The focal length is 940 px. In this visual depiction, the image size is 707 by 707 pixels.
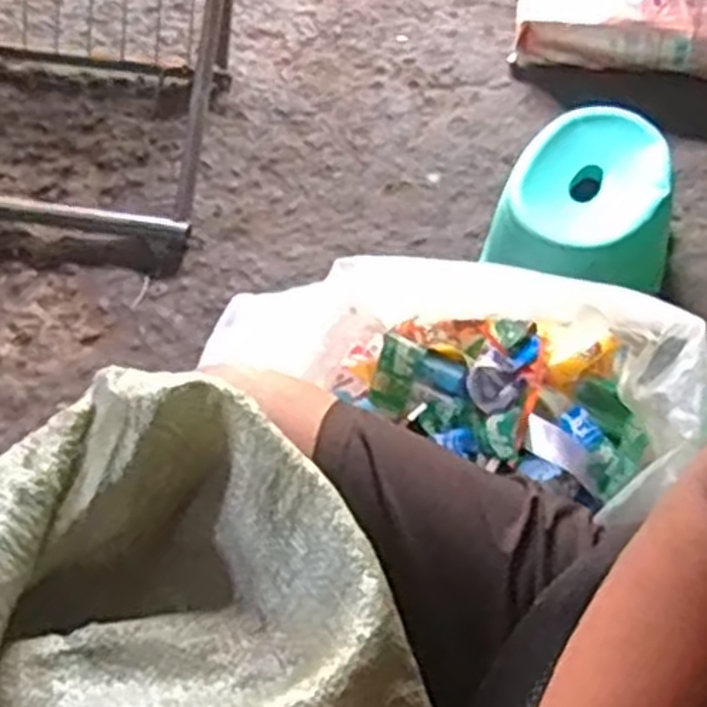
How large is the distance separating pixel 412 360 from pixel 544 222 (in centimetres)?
27.7

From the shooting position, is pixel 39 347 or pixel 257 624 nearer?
pixel 257 624

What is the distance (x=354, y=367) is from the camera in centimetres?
103.5

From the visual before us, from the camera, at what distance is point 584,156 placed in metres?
1.201

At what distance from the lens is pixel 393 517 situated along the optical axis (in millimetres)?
543

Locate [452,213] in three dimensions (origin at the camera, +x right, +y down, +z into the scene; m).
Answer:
(0.143, -0.205, 1.353)

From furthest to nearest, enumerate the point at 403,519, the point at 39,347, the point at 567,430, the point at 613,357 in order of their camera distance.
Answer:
the point at 39,347
the point at 613,357
the point at 567,430
the point at 403,519

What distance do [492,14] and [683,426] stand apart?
0.972m

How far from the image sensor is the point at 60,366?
1.254m

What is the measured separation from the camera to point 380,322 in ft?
3.273

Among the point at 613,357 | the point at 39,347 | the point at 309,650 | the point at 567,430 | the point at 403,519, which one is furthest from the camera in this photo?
the point at 39,347

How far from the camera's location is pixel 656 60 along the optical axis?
4.628ft

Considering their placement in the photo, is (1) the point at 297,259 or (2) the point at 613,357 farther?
(1) the point at 297,259

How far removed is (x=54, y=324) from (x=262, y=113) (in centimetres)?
47.2

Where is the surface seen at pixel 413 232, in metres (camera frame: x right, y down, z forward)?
(0.087, -0.177, 1.350)

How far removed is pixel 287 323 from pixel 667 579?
0.735 m

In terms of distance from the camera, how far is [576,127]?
1.218 metres

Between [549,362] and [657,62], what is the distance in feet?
2.224

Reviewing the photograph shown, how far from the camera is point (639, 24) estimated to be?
1351mm

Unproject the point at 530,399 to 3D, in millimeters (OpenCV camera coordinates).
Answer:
(178, 44, 956)

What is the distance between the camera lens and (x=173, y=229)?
1.334 m

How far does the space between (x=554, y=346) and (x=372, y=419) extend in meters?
0.463

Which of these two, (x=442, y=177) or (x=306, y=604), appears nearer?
(x=306, y=604)
